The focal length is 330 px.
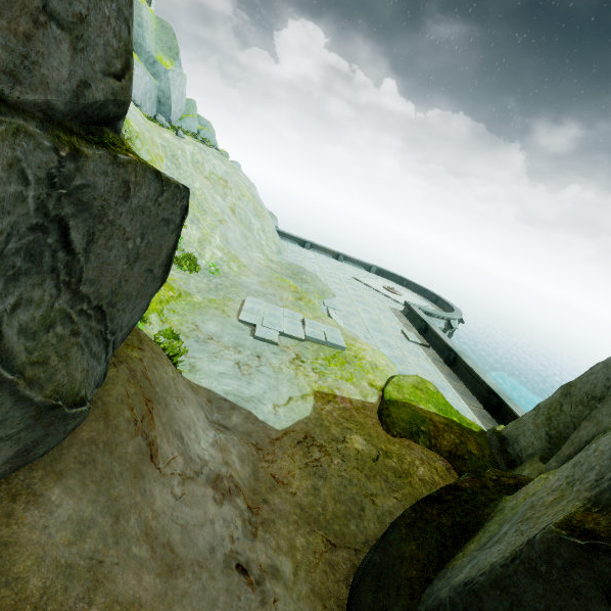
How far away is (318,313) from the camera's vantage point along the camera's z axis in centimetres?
1498

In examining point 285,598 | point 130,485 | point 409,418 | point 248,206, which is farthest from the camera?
point 248,206

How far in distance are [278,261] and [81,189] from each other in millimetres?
20737

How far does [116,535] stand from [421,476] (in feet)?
20.9

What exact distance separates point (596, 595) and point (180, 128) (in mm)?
30840

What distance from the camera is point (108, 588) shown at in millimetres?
2668

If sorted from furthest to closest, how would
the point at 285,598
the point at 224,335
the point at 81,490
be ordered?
the point at 224,335 > the point at 285,598 > the point at 81,490

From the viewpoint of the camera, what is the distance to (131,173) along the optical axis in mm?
2231

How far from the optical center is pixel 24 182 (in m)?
1.49

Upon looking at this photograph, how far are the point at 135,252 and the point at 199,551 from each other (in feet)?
11.0

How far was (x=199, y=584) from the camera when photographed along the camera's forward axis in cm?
338

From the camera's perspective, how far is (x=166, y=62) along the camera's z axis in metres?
24.9

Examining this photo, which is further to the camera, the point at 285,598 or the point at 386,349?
the point at 386,349

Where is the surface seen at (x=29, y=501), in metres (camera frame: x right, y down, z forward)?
(-2.06, 1.46, 2.48)

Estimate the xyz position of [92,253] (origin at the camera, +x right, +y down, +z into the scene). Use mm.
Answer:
(-1384, -334, 2164)

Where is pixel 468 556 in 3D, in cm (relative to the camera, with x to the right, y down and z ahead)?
(190, 292, 374)

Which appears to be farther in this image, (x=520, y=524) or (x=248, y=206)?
(x=248, y=206)

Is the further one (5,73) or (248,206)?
(248,206)

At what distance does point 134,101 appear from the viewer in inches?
891

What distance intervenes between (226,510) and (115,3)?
4990 mm

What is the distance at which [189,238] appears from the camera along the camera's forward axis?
14.9m

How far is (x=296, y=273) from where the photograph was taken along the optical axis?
2047 cm

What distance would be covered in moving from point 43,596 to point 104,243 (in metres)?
2.44
